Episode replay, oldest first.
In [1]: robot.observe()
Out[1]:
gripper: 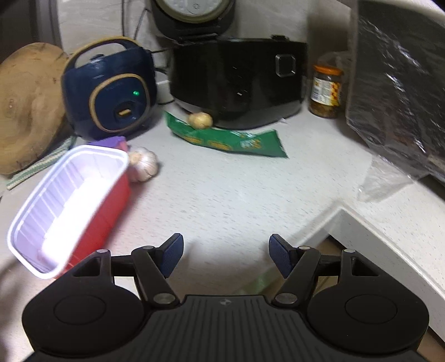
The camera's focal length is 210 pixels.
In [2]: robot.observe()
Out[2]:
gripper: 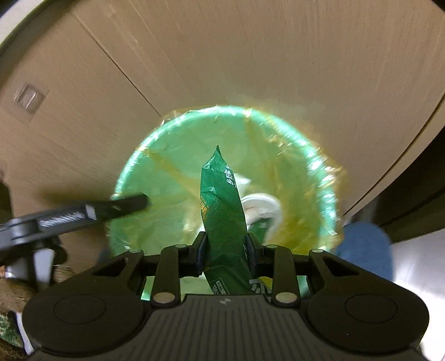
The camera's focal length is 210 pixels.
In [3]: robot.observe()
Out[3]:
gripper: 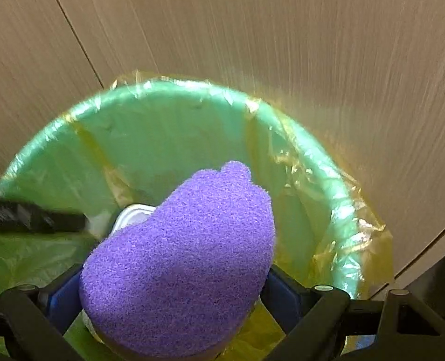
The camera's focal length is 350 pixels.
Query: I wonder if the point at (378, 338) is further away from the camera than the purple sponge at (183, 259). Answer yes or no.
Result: no
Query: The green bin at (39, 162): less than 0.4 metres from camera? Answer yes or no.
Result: yes
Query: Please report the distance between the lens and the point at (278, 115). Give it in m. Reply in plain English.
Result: Estimated at 0.294 metres.
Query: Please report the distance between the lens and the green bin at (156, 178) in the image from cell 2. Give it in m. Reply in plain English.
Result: Maybe 0.335 metres.
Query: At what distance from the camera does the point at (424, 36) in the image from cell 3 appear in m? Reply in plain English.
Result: Looks like 0.165 metres.
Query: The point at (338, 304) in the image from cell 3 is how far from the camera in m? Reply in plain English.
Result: I'd say 0.085 metres.
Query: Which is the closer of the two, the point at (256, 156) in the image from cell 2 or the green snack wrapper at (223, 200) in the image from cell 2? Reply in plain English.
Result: That's the green snack wrapper at (223, 200) in the image from cell 2.
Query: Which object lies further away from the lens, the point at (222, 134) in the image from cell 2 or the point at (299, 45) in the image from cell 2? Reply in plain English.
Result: That would be the point at (222, 134) in the image from cell 2.
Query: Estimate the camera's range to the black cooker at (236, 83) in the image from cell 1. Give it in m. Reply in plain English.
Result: Maybe 0.303 metres.
